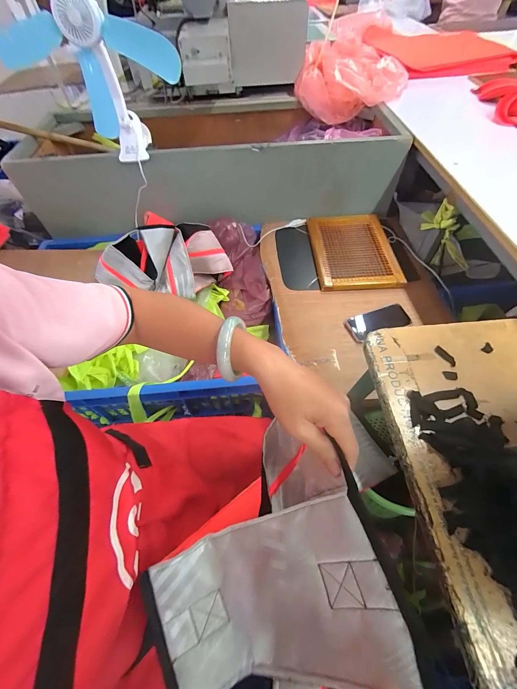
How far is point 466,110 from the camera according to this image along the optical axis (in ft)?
3.28

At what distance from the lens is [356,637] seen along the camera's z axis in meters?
0.23

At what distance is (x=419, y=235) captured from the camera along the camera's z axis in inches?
38.23

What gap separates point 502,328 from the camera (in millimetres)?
433

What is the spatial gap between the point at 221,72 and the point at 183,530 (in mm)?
1093

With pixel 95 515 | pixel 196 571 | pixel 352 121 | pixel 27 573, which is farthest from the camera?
pixel 352 121

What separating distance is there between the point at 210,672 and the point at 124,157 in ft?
3.45

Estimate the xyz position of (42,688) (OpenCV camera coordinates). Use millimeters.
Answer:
(-160, 255, 209)

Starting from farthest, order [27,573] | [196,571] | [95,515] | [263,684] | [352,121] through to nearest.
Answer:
1. [352,121]
2. [263,684]
3. [196,571]
4. [95,515]
5. [27,573]

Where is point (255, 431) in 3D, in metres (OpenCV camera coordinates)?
(-0.006, 0.195, 0.631)

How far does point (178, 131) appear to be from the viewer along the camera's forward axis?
1.07 meters

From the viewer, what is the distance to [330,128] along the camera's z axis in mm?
938

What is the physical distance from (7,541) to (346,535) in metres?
0.25

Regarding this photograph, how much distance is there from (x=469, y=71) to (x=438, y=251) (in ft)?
2.84

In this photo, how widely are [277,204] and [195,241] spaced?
12.59 inches

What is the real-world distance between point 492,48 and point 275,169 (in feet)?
3.74

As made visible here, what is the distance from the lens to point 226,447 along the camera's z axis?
0.59 m

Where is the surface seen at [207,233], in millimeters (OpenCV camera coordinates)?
(-157, -339, 862)

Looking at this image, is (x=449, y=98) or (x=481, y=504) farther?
(x=449, y=98)

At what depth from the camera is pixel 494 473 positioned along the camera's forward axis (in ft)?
1.03

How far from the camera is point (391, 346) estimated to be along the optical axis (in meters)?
0.42

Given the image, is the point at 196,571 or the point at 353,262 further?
the point at 353,262

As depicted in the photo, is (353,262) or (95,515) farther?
(353,262)
